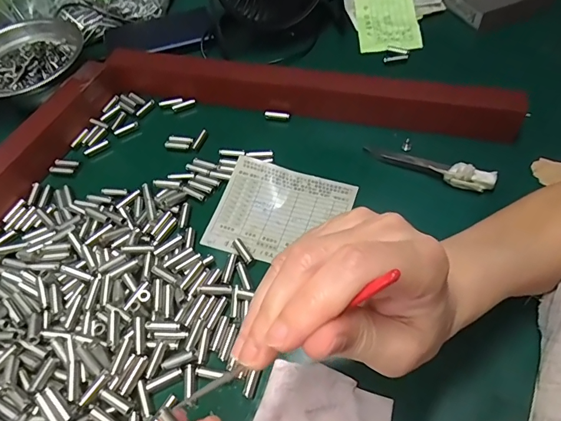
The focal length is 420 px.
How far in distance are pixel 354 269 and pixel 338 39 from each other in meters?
0.42

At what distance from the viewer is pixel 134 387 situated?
27.5cm

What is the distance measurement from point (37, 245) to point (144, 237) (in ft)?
0.30

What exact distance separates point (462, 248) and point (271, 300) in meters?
0.12

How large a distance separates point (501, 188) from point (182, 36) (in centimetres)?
45.5

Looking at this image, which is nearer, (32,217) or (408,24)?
(32,217)

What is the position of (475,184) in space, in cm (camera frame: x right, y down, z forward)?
(15.5, -2.1, 33.3)

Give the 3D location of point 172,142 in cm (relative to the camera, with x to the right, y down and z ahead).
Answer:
(-10.3, -6.5, 40.2)

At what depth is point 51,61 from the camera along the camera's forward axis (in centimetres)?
43.7

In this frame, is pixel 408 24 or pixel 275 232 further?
pixel 408 24

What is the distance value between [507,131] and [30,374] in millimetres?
404

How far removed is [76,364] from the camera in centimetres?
27.4

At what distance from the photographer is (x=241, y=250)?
1.073ft

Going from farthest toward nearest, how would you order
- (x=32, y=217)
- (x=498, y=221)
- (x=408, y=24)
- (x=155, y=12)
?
(x=155, y=12)
(x=408, y=24)
(x=32, y=217)
(x=498, y=221)

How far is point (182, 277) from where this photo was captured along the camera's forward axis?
1.040ft

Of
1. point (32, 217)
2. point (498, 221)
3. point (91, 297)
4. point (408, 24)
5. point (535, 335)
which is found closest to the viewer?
point (498, 221)

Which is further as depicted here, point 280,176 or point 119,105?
point 119,105

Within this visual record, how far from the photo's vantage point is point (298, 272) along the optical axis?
15.2 cm

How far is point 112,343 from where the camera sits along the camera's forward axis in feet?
0.93

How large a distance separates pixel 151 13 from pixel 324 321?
49.5 cm

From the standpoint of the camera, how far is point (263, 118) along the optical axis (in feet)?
1.36

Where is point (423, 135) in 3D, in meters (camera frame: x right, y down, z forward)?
(0.128, -0.067, 0.377)

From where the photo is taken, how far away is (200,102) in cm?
44.7
